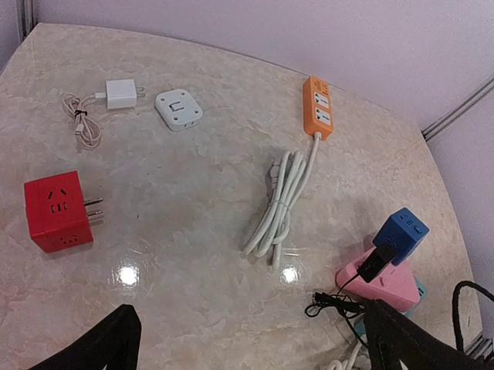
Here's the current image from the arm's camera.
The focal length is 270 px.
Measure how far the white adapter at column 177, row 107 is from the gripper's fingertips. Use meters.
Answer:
Distance is 0.340m.
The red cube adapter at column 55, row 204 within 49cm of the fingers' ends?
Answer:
yes
